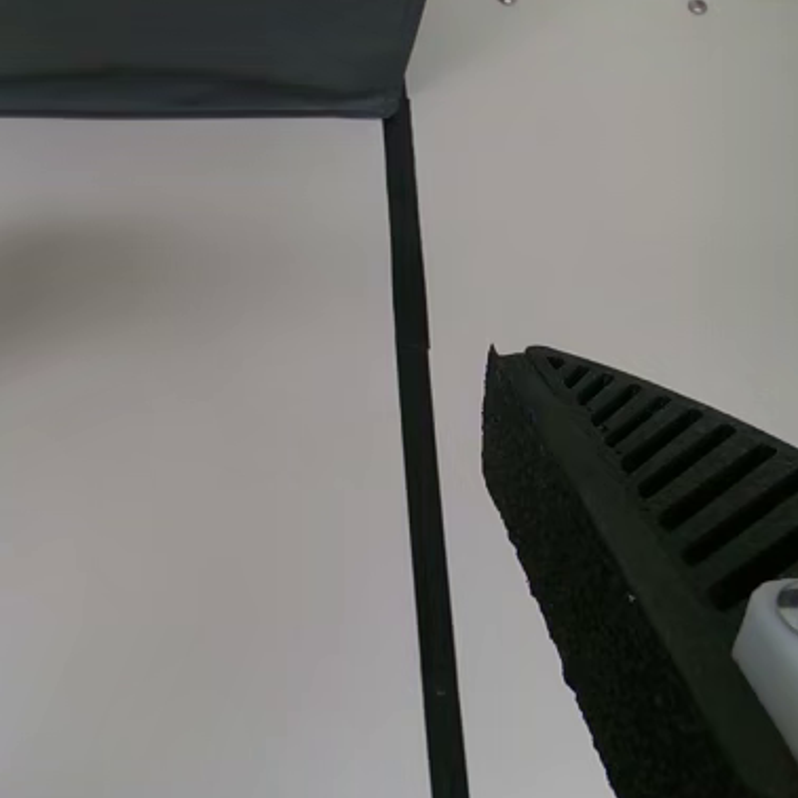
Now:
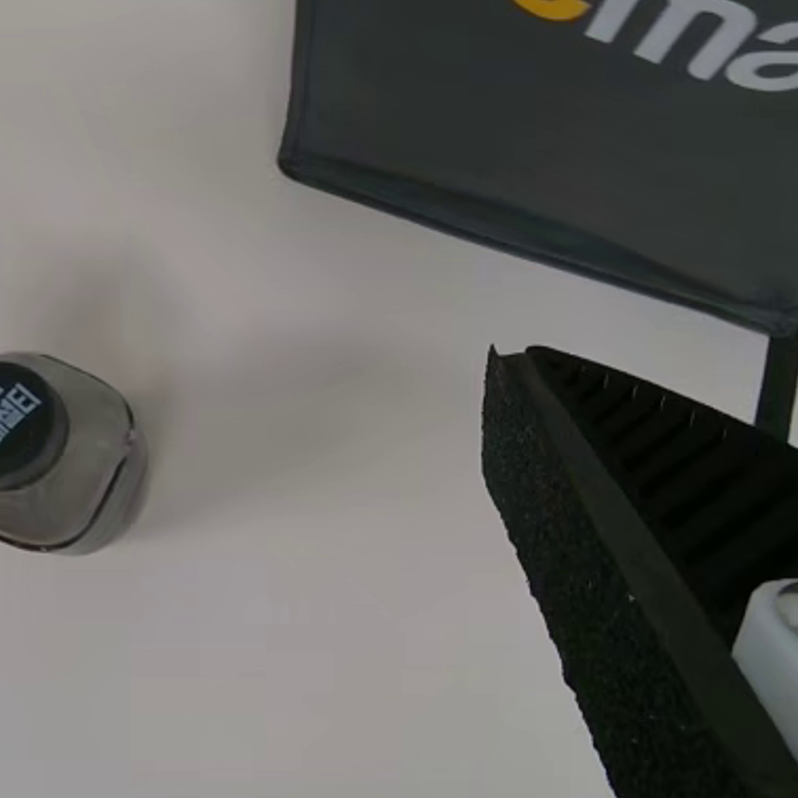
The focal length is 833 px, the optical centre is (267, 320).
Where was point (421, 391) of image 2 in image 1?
[105, 245]
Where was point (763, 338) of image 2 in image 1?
[376, 123]
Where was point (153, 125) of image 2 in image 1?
out of view
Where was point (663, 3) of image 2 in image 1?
out of view
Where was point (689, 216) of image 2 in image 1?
[248, 19]
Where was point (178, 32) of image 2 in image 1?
out of view
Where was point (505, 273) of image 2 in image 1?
[157, 135]
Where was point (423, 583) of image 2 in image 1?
[143, 392]
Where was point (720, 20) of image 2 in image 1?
out of view
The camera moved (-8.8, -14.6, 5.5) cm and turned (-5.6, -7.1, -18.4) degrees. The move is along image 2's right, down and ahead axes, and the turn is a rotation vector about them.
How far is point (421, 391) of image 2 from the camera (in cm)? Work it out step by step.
Match in image 1: (105, 245)
Lens distortion: small
With the camera's turn undone = (105, 245) rotated by (5.6, 7.1, 18.4) degrees = (252, 134)
Disparity in y = 134 - 391 = -257 px
Pixels from centre = 134 - 320 = -186 px
Depth = (focal length * move down - pixels from centre * move ahead) / disparity = (833 * (-14.6) - (-186) * 5.5) / (-257) = (-12161.8 - (-1023)) / (-257) = -11138.8 / (-257) = 43.3 cm
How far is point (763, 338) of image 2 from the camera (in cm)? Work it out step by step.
Match in image 1: (376, 123)
Lens distortion: small
With the camera's turn undone = (376, 123) rotated by (5.6, 7.1, 18.4) degrees = (560, 94)
Disparity in y = 94 - 338 = -244 px
Pixels from centre = 94 - 320 = -226 px
Depth = (focal length * move down - pixels from centre * move ahead) / disparity = (833 * (-14.6) - (-226) * 5.5) / (-244) = (-12161.8 - (-1243)) / (-244) = -10918.8 / (-244) = 44.7 cm
